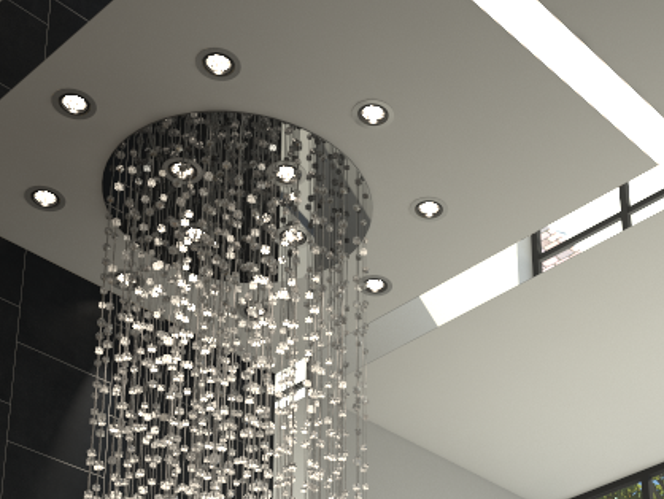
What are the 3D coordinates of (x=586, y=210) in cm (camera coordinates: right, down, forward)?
(129, -21, 717)

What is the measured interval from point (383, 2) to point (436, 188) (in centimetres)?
118

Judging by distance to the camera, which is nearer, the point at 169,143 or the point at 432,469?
the point at 169,143

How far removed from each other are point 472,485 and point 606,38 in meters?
4.04

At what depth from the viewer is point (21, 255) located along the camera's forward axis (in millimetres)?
7576

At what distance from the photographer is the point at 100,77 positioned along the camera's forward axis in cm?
659

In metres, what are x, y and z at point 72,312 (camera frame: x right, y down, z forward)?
(-1.35, 0.35, 7.64)

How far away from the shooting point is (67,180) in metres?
7.16

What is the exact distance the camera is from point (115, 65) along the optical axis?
21.4 feet

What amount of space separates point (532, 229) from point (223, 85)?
175 centimetres

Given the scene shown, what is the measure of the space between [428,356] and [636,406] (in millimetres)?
1457

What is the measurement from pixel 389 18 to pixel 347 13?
0.58 feet

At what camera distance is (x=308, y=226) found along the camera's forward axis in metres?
7.36

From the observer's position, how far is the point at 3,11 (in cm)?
632

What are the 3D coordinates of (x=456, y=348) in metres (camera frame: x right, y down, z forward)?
(0.72, 0.56, 8.25)

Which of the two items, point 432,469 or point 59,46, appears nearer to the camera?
point 59,46

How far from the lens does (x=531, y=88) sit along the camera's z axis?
256 inches

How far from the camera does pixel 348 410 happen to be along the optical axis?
8858 millimetres

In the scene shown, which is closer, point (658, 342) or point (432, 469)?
point (658, 342)

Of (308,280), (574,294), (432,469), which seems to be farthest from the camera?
(432,469)

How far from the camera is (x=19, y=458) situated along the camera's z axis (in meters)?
6.96

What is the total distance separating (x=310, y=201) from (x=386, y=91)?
2.79ft

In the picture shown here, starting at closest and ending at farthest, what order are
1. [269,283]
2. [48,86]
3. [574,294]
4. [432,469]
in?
1. [269,283]
2. [48,86]
3. [574,294]
4. [432,469]
